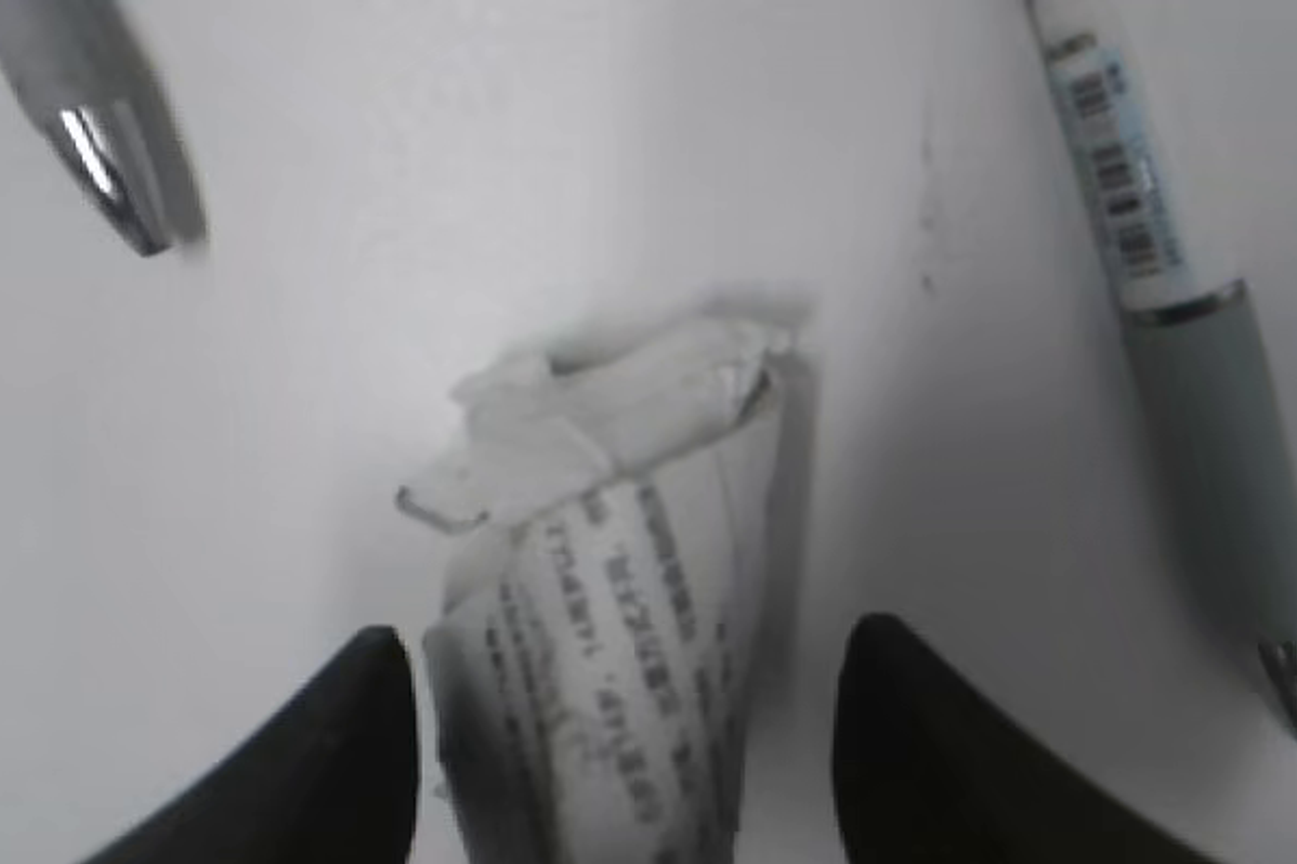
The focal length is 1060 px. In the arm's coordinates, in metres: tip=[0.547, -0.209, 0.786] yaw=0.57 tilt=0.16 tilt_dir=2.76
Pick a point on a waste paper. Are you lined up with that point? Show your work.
Waste paper: at (594, 717)
Spot straight below the gripper: (627, 702)
Offset right in the picture: about -0.001 m
Offset up in the picture: about 0.016 m
Picture right, in the arm's axes = (cos(yaw), sin(yaw)) = (cos(0.57), sin(0.57)) = (0.842, 0.540)
Picture up, in the arm's axes = (-sin(yaw), cos(yaw)) = (-0.540, 0.842)
Move = offset right * picture right + offset up * picture up = -0.001 * (0.842, 0.540) + 0.016 * (-0.540, 0.842) = (-0.009, 0.013) m
Target = tip + move = (0.547, -0.209) + (-0.009, 0.013) = (0.538, -0.196) m
Length of the move = sqrt((-0.009)^2 + 0.013^2) = 0.016 m
Lined up (within 0.02 m)? 0.016 < 0.02, so yes
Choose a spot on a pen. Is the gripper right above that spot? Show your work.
Pen: at (1166, 325)
Spot straight below the gripper: (627, 702)
Offset right in the picture: about 0.054 m
Offset up in the picture: about 0.044 m
Picture right, in the arm's axes = (cos(yaw), sin(yaw)) = (cos(0.57), sin(0.57)) = (0.842, 0.540)
Picture up, in the arm's axes = (-sin(yaw), cos(yaw)) = (-0.540, 0.842)
Move = offset right * picture right + offset up * picture up = 0.054 * (0.842, 0.540) + 0.044 * (-0.540, 0.842) = (0.022, 0.066) m
Target = tip + move = (0.547, -0.209) + (0.022, 0.066) = (0.569, -0.143) m
Length of the move = sqrt(0.022^2 + 0.066^2) = 0.070 m
Lined up (within 0.02 m)? 0.070 >= 0.02, so no
